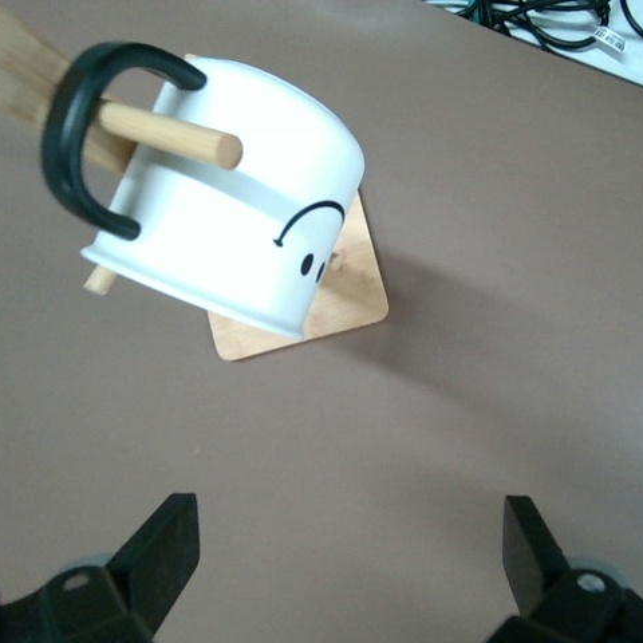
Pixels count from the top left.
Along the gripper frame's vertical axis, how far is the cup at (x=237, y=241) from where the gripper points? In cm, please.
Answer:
You'd move 9.0 centimeters up.
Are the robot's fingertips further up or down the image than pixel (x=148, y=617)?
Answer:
The robot's fingertips are further up in the image.
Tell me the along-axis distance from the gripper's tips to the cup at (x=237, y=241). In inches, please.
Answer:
Roughly 1.1 inches.
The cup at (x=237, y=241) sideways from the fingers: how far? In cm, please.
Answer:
Best guess: 4.1 centimeters left.
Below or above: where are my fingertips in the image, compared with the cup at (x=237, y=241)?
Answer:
The fingertips appear below the cup at (x=237, y=241) in the image.
